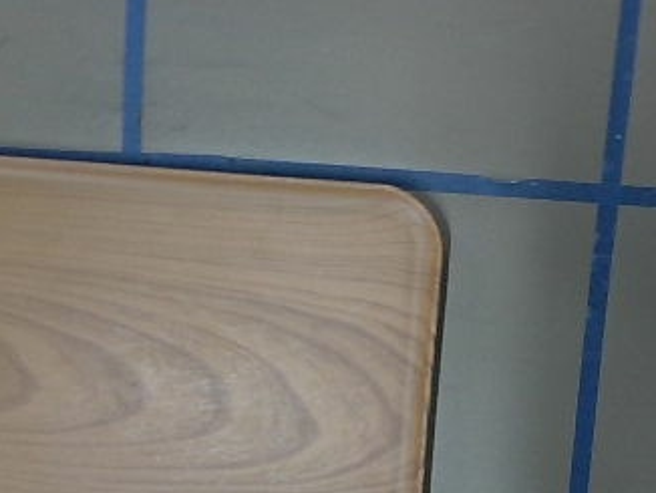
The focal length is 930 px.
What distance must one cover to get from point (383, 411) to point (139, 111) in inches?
7.65

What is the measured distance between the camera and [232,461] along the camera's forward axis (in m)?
0.485

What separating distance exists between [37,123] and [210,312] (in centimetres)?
12.8

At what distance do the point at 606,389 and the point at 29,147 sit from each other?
0.316 meters

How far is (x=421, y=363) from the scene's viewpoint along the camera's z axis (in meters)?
0.470

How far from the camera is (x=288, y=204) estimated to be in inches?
18.64

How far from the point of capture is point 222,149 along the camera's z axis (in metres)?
0.477

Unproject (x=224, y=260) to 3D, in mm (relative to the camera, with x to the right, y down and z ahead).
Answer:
(-52, 7, 479)

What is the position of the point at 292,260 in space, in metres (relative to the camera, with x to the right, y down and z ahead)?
(-0.017, 0.007, 0.475)

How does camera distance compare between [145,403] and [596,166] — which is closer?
[596,166]

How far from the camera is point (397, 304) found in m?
0.470

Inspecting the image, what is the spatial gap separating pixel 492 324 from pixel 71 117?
0.235 meters

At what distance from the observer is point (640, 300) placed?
454mm

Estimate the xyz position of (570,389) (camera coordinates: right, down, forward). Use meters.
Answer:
(0.123, 0.072, 0.462)

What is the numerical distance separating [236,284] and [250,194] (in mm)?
46

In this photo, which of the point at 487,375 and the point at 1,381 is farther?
the point at 1,381

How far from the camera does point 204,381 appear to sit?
48.4cm

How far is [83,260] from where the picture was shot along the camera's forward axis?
19.20 inches

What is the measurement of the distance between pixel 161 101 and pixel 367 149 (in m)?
0.105

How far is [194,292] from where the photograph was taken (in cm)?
48.2

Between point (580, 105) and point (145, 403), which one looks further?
point (145, 403)
